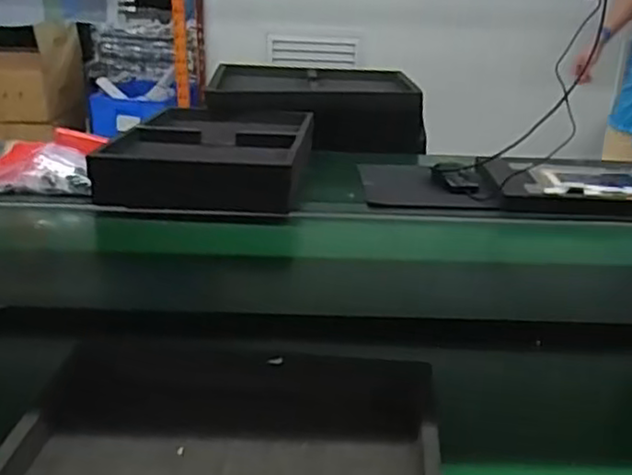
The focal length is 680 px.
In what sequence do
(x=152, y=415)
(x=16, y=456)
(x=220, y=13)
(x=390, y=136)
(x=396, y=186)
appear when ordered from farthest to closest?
(x=220, y=13), (x=390, y=136), (x=396, y=186), (x=152, y=415), (x=16, y=456)

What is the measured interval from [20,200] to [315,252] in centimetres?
46.0

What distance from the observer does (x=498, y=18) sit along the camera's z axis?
2.72 meters

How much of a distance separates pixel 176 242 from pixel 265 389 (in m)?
0.47

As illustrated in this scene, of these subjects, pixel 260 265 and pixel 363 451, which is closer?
pixel 363 451

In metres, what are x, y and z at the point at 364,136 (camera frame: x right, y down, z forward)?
(0.100, -0.206, 1.384)

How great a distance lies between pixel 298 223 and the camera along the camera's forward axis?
3.375 feet

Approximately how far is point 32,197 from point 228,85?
51.8 cm

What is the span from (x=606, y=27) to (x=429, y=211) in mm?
1640

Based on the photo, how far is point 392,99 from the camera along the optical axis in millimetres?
1362

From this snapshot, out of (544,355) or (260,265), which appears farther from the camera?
(260,265)

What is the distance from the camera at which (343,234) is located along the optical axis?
102.0 centimetres

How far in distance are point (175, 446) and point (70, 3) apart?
677 mm

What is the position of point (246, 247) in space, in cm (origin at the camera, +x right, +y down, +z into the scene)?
(-10.7, 1.5, 103.8)

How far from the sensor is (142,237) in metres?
1.02

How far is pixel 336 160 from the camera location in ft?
4.33

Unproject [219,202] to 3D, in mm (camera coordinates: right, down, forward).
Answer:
(-144, -52, 1012)

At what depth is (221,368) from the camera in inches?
24.22

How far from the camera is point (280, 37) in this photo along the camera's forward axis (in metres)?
2.85

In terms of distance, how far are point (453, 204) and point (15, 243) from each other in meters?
0.68

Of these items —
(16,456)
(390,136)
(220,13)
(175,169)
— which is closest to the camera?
(16,456)

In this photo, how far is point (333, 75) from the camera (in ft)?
4.95

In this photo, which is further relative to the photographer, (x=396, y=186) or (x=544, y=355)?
(x=396, y=186)
